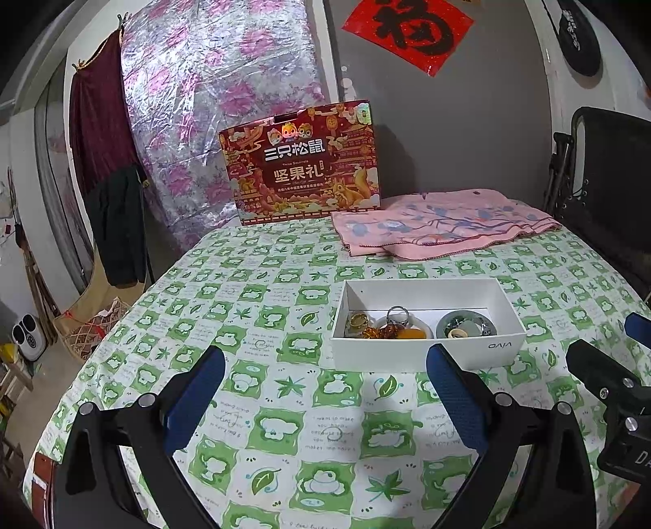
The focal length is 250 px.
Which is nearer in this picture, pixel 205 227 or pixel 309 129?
pixel 309 129

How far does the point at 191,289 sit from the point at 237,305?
132 millimetres

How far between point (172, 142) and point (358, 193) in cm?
68.9

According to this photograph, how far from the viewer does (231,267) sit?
45.4cm

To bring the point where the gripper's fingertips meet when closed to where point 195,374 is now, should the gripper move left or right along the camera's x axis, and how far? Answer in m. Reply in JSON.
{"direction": "left", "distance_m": 0.049}

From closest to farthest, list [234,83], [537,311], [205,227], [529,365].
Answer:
[529,365], [537,311], [234,83], [205,227]

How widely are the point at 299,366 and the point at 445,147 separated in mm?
774

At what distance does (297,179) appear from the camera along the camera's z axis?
0.593 m

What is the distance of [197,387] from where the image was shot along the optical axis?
0.079 metres

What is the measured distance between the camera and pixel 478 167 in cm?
66.8

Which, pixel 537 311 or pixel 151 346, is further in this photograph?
pixel 151 346

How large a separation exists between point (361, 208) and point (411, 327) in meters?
0.416

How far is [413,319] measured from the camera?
0.881ft

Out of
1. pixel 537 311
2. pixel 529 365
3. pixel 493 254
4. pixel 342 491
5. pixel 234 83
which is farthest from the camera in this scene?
pixel 234 83

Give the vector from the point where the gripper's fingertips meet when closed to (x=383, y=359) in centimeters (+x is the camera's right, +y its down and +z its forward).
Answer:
(5.2, 3.9, 8.2)

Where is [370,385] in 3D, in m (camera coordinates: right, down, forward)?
(0.040, 0.100, 0.214)

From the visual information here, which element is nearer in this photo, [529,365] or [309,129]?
[529,365]

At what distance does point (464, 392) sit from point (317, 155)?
0.586 m

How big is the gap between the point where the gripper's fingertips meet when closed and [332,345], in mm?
89

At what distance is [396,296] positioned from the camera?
286 mm

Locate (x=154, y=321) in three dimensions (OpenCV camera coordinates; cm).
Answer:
(-28.2, 7.2, 33.4)

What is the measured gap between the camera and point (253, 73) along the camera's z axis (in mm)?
542

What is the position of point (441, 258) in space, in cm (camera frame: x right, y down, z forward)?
(18.7, -3.0, 37.8)

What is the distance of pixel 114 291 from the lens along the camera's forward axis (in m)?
0.891

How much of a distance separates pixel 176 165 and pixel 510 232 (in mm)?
1011

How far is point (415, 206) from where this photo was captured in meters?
0.575

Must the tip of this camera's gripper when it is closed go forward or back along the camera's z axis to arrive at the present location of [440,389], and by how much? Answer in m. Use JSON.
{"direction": "back", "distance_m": 0.037}
